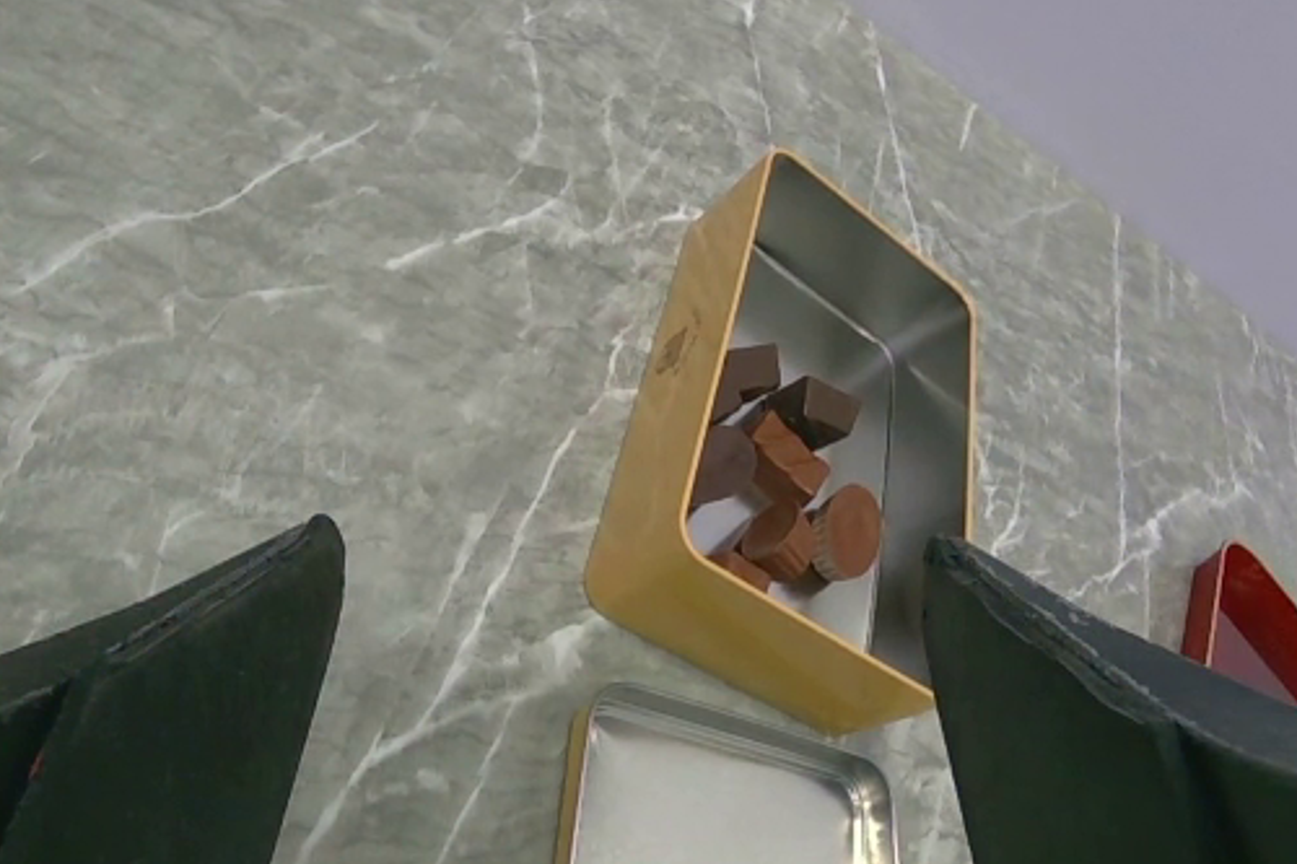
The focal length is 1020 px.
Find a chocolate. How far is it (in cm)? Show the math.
Location: (846, 528)
Edges: (845, 486), (845, 579)
Apparent size = 579 − 486 = 93 px
Real size ≈ 3.4 cm
Depth = focal length × real size / apparent size = 1020 × 3.4 / 93 = 37.3 cm
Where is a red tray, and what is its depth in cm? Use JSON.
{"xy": [1251, 634], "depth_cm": 56.6}
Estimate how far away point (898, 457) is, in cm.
41.9
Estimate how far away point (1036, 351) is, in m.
0.551
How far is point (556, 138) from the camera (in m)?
0.392
